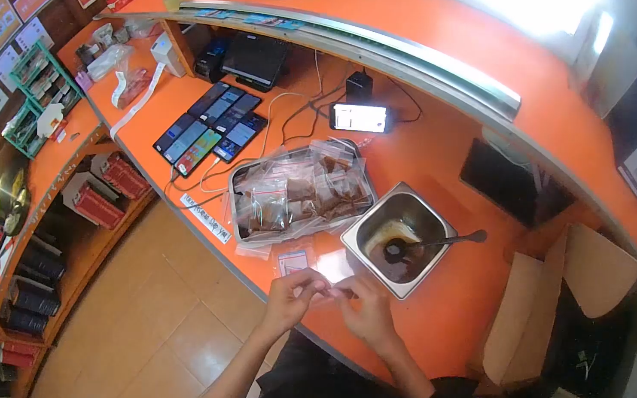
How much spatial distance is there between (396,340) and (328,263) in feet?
0.743

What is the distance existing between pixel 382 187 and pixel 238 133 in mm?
420

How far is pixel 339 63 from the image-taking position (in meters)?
0.753

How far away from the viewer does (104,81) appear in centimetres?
102.2

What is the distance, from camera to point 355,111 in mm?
641

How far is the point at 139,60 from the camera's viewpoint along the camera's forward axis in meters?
1.171

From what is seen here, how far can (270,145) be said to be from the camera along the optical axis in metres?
0.676

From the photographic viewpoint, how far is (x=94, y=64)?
41.66 inches

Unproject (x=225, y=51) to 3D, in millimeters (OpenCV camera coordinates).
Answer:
(-314, -514, 775)

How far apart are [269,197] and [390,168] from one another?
0.285 meters

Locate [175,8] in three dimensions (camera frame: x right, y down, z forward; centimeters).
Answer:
(-43.0, -59.3, 56.7)

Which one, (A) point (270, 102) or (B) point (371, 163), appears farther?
(A) point (270, 102)

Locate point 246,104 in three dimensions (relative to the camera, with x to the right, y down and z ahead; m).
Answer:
(-0.217, -0.291, 0.753)

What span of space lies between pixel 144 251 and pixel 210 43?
54.83 inches

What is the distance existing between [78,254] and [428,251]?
2085 mm

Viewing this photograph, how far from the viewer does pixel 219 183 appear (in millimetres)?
642

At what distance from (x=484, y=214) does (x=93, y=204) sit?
193.0 cm

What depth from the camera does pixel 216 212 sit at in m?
0.614

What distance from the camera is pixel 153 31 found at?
1059 mm
